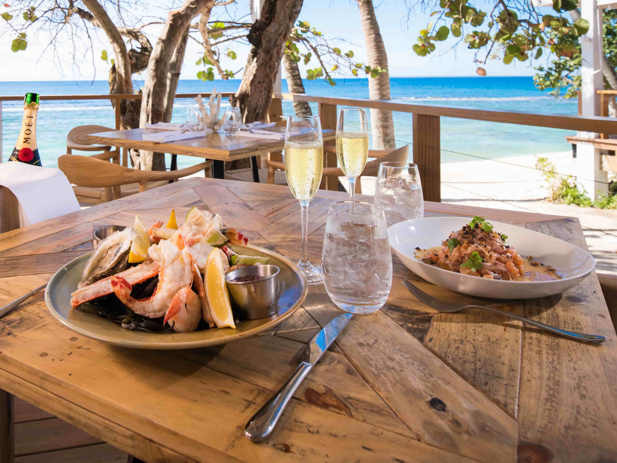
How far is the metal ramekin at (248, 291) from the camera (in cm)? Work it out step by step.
Endpoints: (256, 264), (256, 319)
Actual size ≈ 6.0 cm
Size in the image = 319 - 264 = 55 px
Focal length ≈ 500 px
Distance from the camera = focal length × actual size / size in the image = 500 × 6.0 / 55 = 54.5 cm
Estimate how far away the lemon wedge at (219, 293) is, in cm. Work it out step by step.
Endpoints: (214, 247), (223, 327)
Actual size ≈ 8.5 cm
Size in the image = √((223 - 214)² + (327 - 247)²) = 81 px
Distance from the camera = focal length × actual size / size in the image = 500 × 8.5 / 81 = 52.5 cm
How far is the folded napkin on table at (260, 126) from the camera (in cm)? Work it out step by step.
Endpoints: (240, 128), (276, 123)
Actual size ≈ 24.0 cm
Size in the image = √((276 - 240)² + (128 - 123)²) = 36 px
Distance from the camera = focal length × actual size / size in the image = 500 × 24.0 / 36 = 333.3 cm
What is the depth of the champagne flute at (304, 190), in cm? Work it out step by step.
Endpoints: (308, 115), (308, 282)
Actual size ≈ 28.2 cm
Size in the image = 282 - 115 = 167 px
Distance from the camera = focal length × actual size / size in the image = 500 × 28.2 / 167 = 84.4 cm
